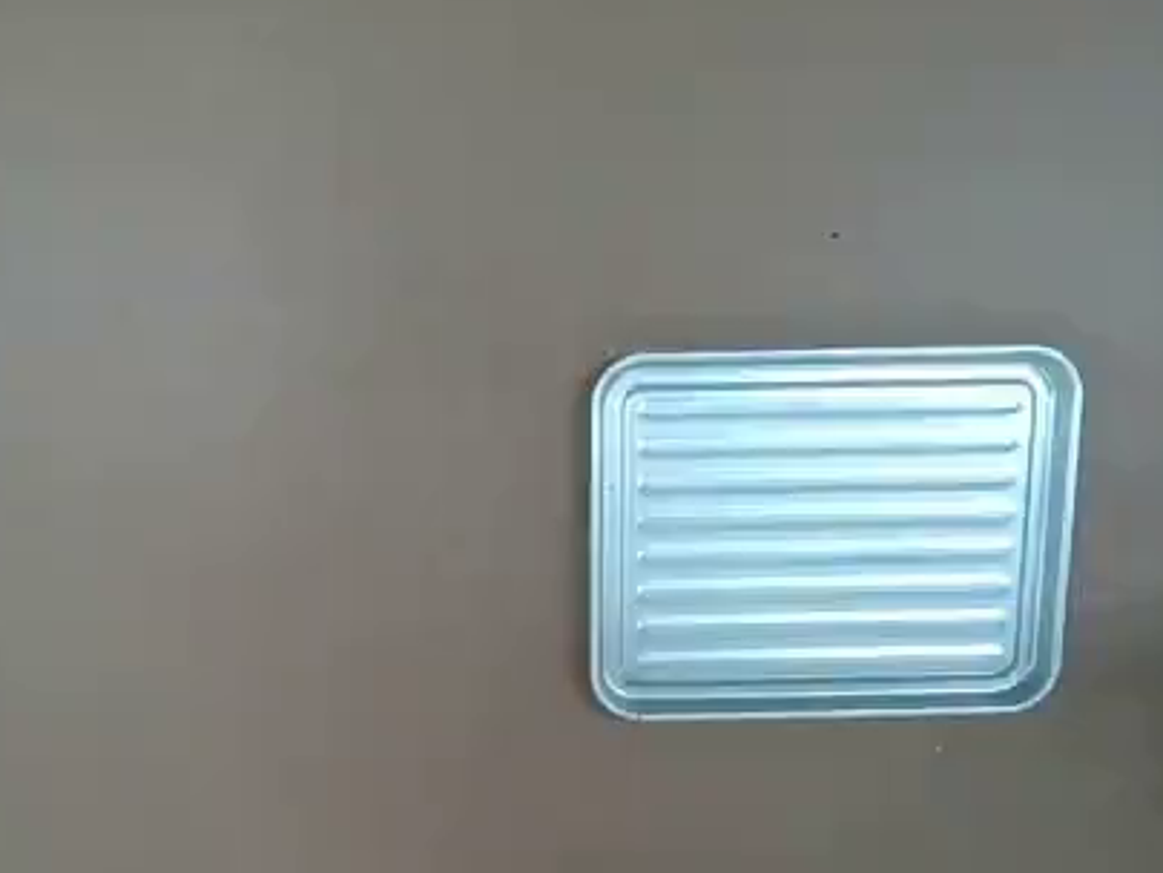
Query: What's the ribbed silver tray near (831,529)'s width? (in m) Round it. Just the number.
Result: 0.26
